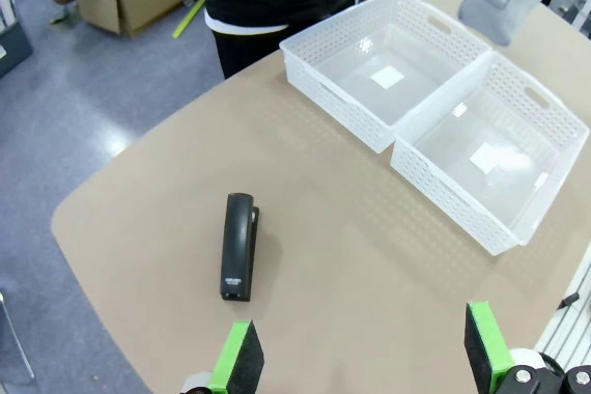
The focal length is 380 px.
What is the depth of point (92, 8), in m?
1.732
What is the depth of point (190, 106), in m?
0.531
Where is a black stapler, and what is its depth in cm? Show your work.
Pixel: (241, 228)
Edges: (233, 300), (244, 194)
Apparent size = √((244 - 233)² + (300 - 194)²) = 107 px
Real size ≈ 11.8 cm
Distance = focal length × real size / apparent size = 380 × 11.8 / 107 = 41.9 cm
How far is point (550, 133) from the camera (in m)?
0.565
